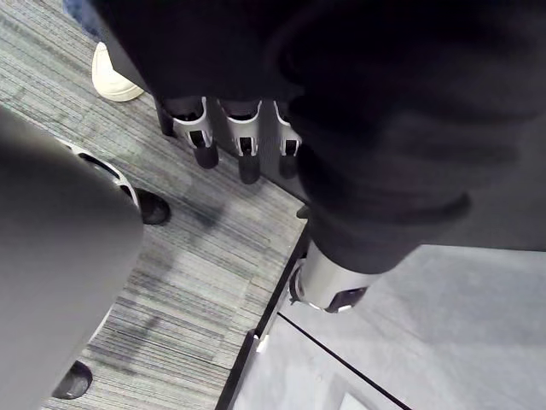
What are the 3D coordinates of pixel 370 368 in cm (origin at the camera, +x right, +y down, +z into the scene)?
(13.1, 21.8, 36.9)

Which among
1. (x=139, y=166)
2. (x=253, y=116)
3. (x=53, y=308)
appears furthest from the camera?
(x=139, y=166)

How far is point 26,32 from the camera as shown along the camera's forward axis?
1.553ft

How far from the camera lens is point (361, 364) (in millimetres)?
384

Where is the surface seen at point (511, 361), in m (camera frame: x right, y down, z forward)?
(0.231, 0.144, 0.251)

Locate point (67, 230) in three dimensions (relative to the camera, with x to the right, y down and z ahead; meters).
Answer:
(-0.075, 0.005, 0.090)

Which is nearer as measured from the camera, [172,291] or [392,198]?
[392,198]

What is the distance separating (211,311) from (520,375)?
0.561 metres

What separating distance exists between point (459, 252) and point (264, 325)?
1.571 ft

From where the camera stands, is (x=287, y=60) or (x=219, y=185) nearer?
(x=287, y=60)

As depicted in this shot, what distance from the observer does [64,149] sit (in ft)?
0.328

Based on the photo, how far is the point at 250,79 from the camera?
2.71 inches

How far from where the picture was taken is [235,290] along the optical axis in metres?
0.648

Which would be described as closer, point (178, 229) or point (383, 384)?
point (383, 384)

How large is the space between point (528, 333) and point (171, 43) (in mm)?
369

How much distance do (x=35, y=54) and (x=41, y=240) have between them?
65.3 cm

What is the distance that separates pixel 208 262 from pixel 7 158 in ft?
1.874

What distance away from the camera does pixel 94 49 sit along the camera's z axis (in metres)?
0.519

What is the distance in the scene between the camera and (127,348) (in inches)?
21.61

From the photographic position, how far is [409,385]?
12.47 inches

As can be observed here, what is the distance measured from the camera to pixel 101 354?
1.735 feet

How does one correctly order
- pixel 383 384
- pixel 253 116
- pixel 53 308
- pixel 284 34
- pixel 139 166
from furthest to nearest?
pixel 139 166 > pixel 383 384 > pixel 253 116 > pixel 53 308 > pixel 284 34

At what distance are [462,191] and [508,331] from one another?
31.7 centimetres
